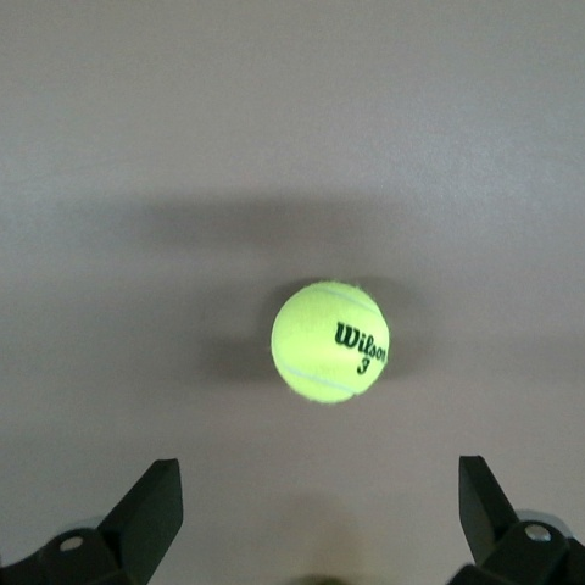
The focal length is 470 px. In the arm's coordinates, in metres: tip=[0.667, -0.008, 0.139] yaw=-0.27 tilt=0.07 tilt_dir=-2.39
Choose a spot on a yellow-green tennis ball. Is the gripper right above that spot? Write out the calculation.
Yellow-green tennis ball: pixel (330, 332)
Spot straight below the gripper: (335, 378)
Error right in the image ≈ -0.003 m
Error up in the image ≈ 0.024 m
Image right, in the arm's axes = (cos(yaw), sin(yaw)) = (cos(-0.27), sin(-0.27)) = (0.964, -0.267)
Image up, in the arm's axes = (-sin(yaw), cos(yaw)) = (0.267, 0.964)
Move = error right * image right + error up * image up = -0.003 * (0.964, -0.267) + 0.024 * (0.267, 0.964) = (0.004, 0.024) m
New position = tip + move = (0.667, -0.008) + (0.004, 0.024) = (0.671, 0.016) m
Distance to move = sqrt(0.004^2 + 0.024^2) = 0.024 m
Lined up (within 0.02 m)? 0.024 >= 0.02, so no
